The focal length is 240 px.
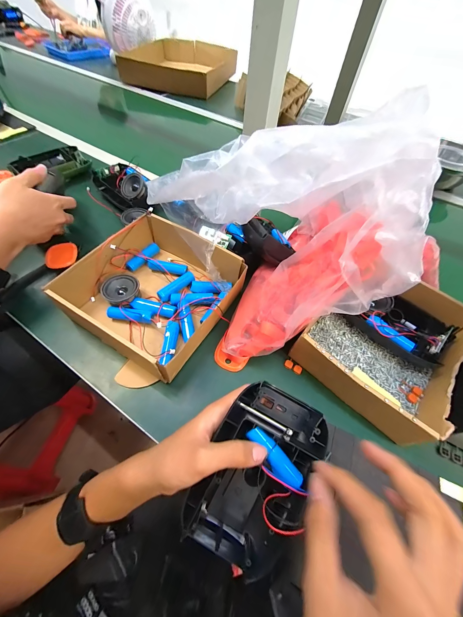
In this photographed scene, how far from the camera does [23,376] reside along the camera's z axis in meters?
0.510

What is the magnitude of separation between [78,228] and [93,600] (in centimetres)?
60.0

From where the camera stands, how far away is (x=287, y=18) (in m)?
0.285

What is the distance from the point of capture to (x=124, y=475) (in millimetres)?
232

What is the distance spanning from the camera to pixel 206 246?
38.3 centimetres

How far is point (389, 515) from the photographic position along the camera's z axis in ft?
0.515

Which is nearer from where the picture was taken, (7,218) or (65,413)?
(7,218)

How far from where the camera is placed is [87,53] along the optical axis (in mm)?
1263

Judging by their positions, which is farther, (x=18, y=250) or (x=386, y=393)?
(x=18, y=250)

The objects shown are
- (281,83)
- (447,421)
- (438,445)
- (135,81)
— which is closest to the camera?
(447,421)

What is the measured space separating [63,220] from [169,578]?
0.559 meters

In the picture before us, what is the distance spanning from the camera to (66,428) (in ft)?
3.009

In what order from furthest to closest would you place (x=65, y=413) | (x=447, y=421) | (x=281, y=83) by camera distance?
(x=65, y=413) → (x=281, y=83) → (x=447, y=421)

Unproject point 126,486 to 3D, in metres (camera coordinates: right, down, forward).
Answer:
(-0.096, 0.164, 0.225)

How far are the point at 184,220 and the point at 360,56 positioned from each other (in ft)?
2.054

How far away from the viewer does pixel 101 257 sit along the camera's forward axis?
1.221 feet

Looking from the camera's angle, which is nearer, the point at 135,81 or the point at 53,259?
the point at 53,259

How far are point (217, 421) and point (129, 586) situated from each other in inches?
12.54

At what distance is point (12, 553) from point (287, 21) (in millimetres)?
662

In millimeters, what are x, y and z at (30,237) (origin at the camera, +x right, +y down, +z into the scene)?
(-296, -104, 360)

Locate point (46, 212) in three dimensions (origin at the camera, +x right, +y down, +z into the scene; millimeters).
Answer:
(-282, -146, 372)

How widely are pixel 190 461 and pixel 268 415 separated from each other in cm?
8.7

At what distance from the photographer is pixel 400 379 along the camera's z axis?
0.346 meters
